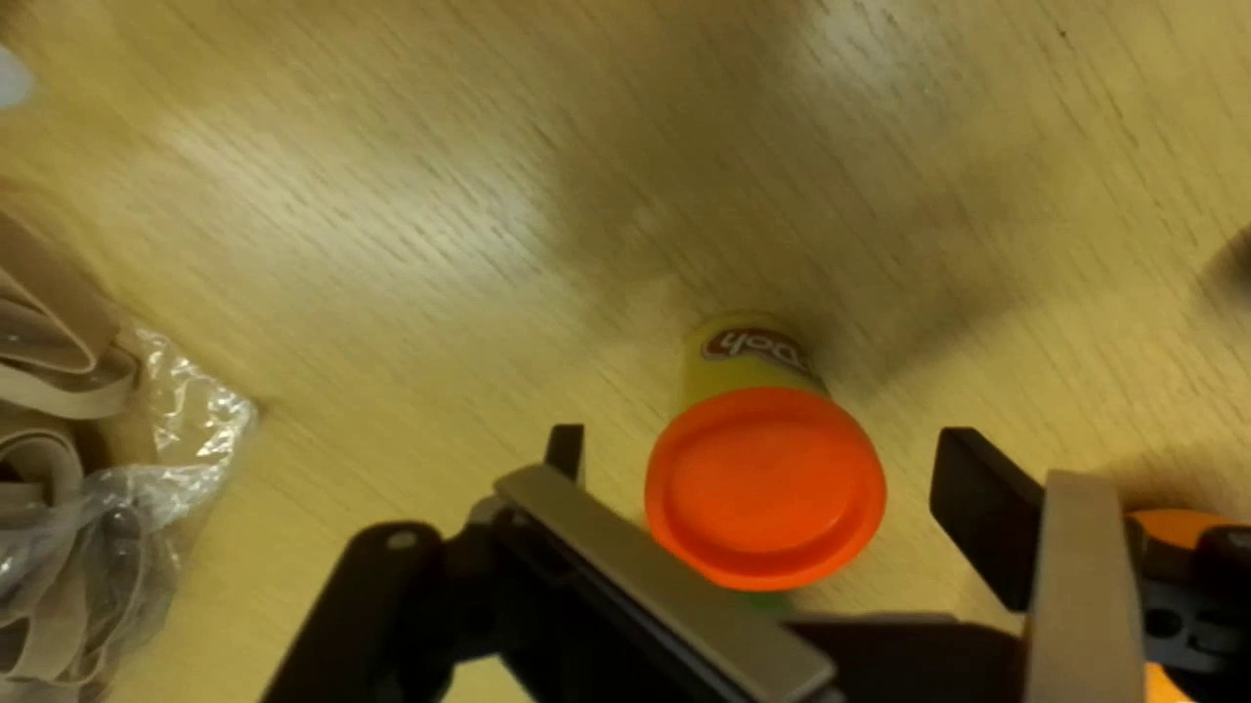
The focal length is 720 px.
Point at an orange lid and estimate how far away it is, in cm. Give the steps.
Location: (766, 488)
Edges: (646, 489), (884, 489)
Size in pixels = 884 - 646 = 238 px
Real size: about 5.0 cm
Distance from the camera = focal length * real size / size in pixels = 720 * 5.0 / 238 = 15.1 cm
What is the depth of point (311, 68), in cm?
16.5
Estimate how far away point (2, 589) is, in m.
0.190
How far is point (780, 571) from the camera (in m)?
0.161
